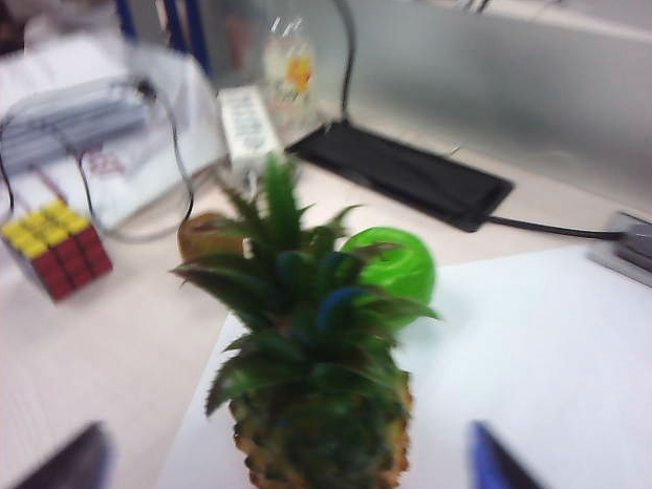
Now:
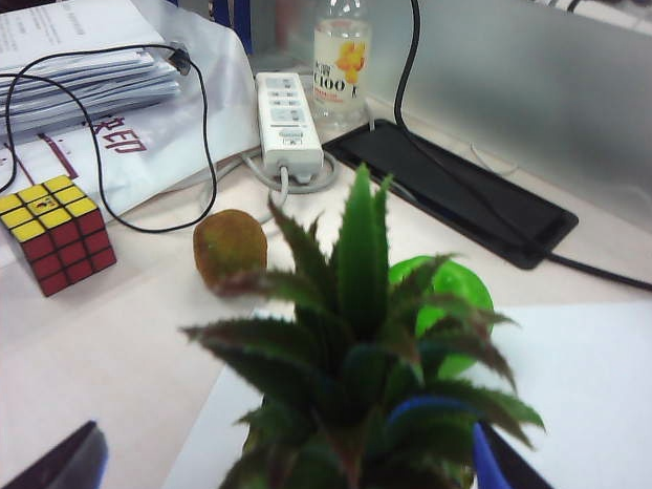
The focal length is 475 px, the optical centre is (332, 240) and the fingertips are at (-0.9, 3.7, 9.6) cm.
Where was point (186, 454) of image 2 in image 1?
[192, 413]
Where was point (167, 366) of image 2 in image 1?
[169, 345]
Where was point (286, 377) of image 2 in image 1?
[243, 292]
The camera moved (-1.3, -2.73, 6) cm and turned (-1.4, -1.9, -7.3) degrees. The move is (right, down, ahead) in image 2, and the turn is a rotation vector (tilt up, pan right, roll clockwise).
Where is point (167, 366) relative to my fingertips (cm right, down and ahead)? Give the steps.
In image 1: (169, 345)
Lens distortion: small
With the camera's turn undone = (169, 345) rotated by (1.4, 1.9, 7.3) degrees = (176, 312)
Parallax in y = 312 - 366 = -54 px
Pixels from centre = 312 - 240 = 72 px
Depth = (focal length * move down - pixels from centre * move ahead) / parallax = (475 * (-2.73) - 72 * 6) / (-54) = (-1296.75 - 432) / (-54) = -1728.75 / (-54) = 32.0 cm
Right of the camera = (x - centre x) * depth / focal length = (167 - 332) * 32.0 / 475 = -11.1 cm
Down from the camera = (y - centre y) * depth / focal length = (366 - 240) * 32.0 / 475 = 8.5 cm
From the fingertips = (right, down, depth) - fingertips = (-11.1, 8.5, 32.0) - (-0.9, 3.7, 9.6) = (-10.2, 4.8, 22.4) cm
If I closed now, would that point be between the fingertips? no
